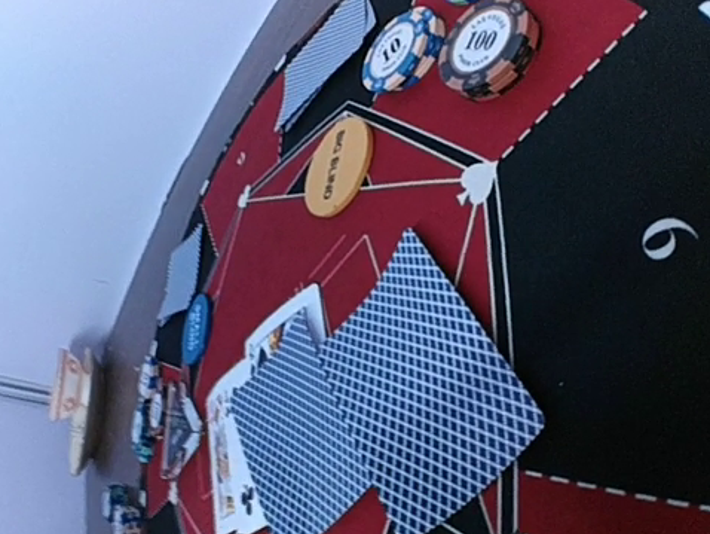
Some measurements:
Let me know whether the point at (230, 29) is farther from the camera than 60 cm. no
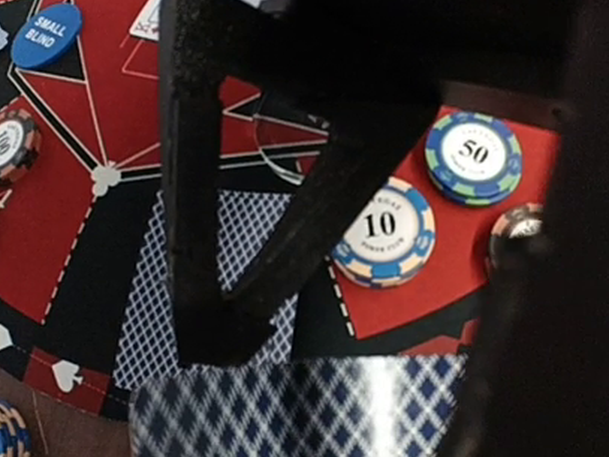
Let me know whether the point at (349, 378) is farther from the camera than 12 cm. no
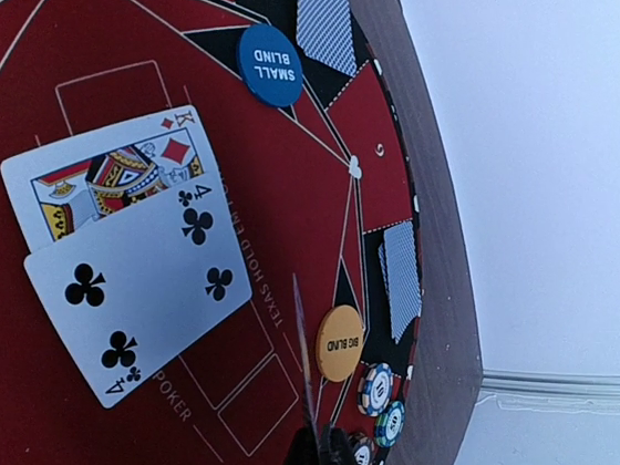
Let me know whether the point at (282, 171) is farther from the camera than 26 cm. no
